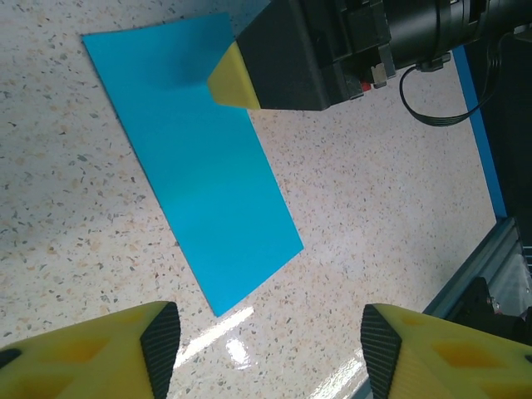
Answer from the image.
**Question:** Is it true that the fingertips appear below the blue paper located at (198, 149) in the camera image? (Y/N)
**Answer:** Y.

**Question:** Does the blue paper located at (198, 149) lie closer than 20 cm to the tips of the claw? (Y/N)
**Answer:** Y.

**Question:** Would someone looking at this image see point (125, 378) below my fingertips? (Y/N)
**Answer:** Y.

